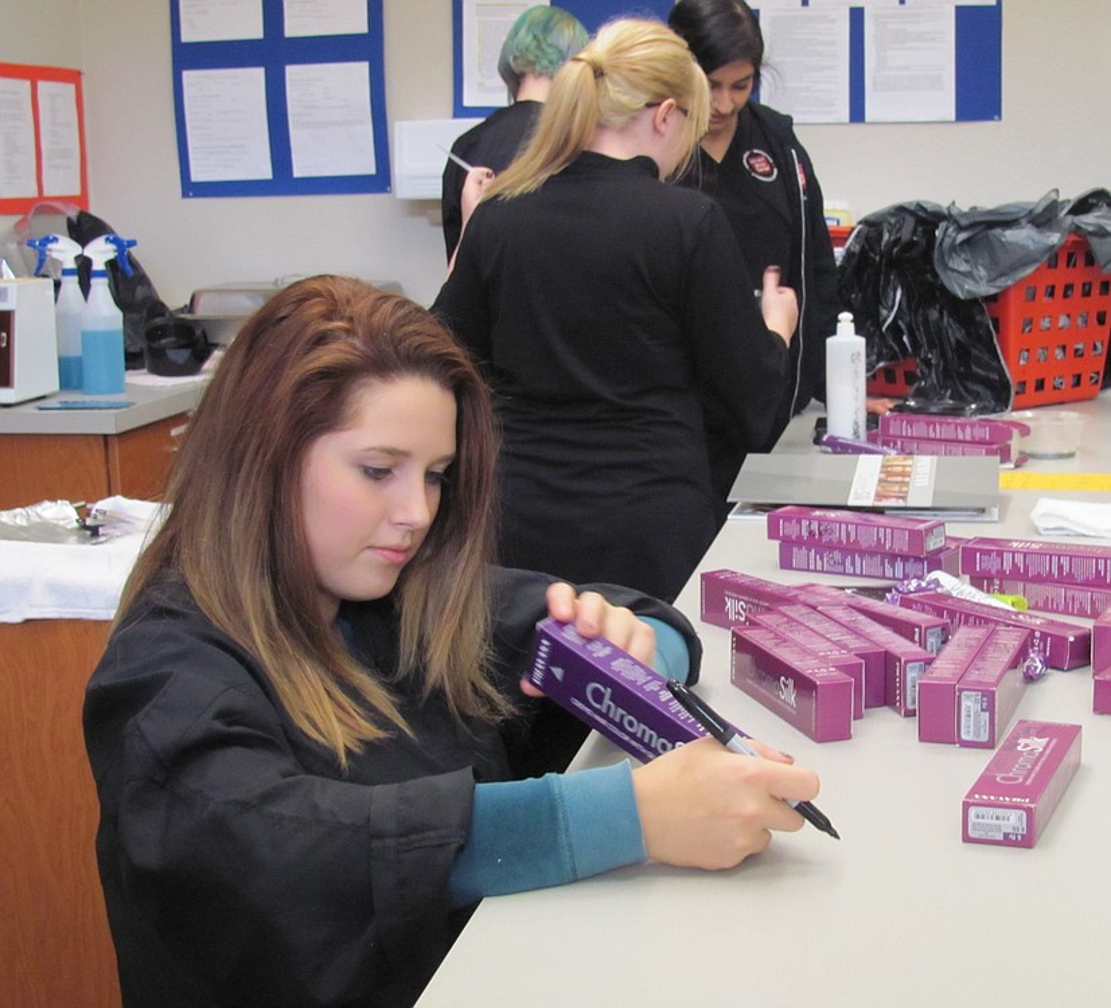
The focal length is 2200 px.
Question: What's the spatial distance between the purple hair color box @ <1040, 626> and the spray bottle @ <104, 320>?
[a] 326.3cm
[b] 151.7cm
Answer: b

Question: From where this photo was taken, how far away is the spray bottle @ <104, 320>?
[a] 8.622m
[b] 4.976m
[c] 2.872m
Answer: c

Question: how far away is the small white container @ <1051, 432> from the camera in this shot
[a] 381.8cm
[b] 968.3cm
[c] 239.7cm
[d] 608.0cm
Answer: c

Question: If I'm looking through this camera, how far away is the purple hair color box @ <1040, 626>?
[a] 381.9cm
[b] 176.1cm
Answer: b

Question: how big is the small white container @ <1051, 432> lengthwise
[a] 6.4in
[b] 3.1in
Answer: b

